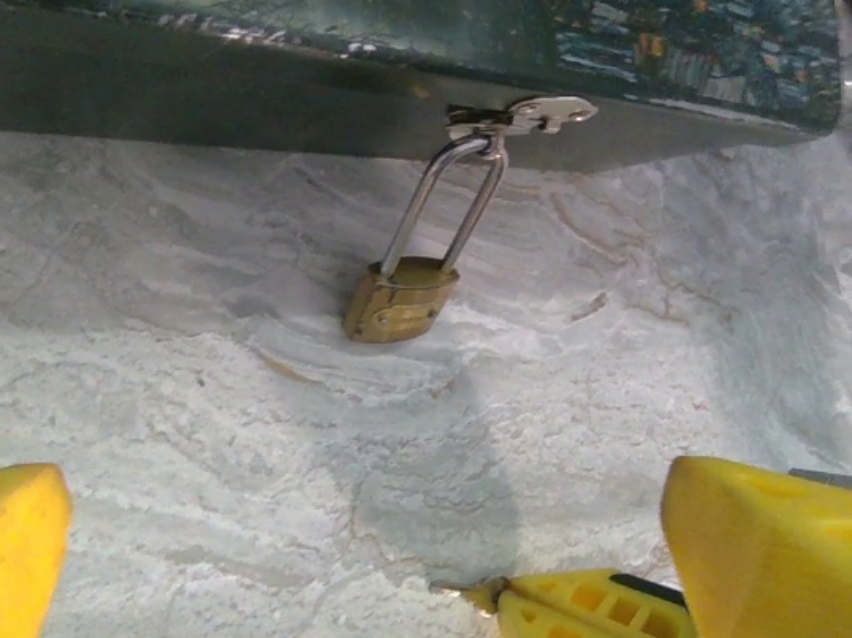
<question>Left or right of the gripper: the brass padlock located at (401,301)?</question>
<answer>Looks like right.</answer>
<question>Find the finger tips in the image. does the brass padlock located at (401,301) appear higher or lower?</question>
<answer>The brass padlock located at (401,301) is higher in the image.</answer>
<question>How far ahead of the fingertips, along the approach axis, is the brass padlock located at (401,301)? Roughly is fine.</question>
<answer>9 centimeters or so.</answer>
